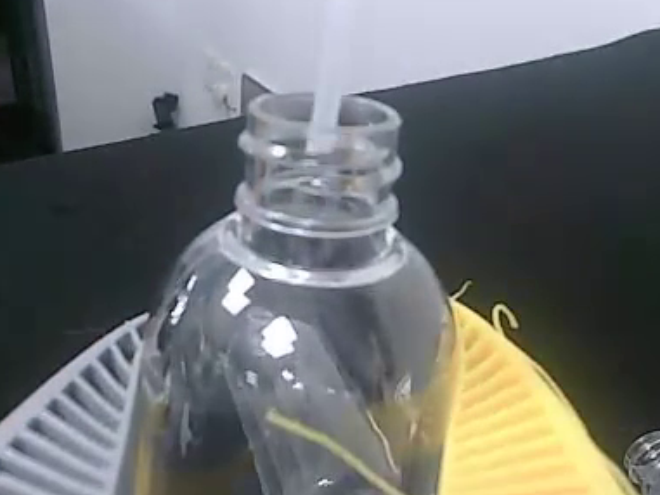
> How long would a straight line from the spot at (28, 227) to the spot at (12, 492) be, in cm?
around 37.8 cm
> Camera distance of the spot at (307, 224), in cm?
around 9.7 cm
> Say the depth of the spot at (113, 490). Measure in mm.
around 90 mm
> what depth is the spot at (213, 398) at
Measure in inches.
around 3.9 in
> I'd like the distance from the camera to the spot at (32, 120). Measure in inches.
around 59.7 in
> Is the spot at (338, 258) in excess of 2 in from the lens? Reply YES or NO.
YES
